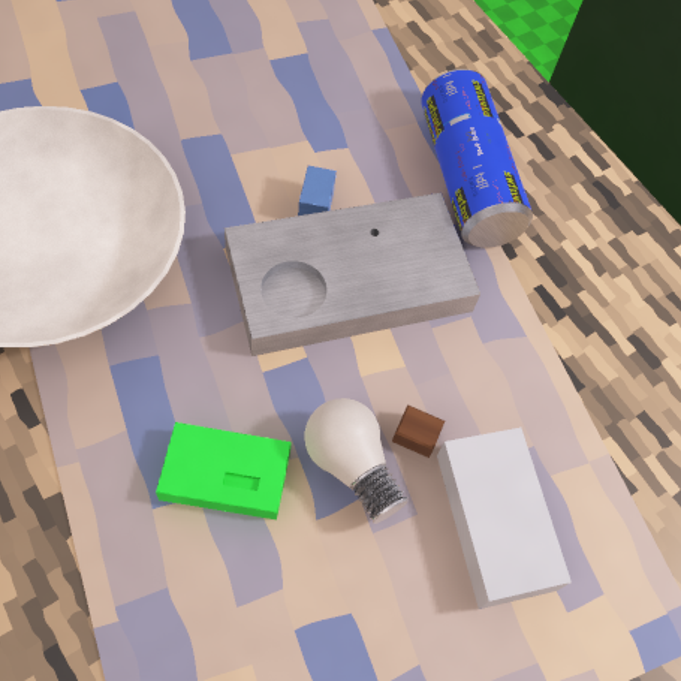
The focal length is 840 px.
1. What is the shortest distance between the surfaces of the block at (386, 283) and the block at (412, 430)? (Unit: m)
0.063
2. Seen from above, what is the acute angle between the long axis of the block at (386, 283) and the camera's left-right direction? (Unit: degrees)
15
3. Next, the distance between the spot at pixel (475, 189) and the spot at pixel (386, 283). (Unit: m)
0.094
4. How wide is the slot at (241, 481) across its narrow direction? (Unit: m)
0.008
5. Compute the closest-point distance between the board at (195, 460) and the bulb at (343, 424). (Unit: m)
0.009
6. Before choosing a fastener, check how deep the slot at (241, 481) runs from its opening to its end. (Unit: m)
0.004
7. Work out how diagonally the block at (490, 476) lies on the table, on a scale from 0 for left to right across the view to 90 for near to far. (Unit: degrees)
78
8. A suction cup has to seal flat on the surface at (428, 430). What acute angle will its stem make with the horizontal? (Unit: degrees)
89
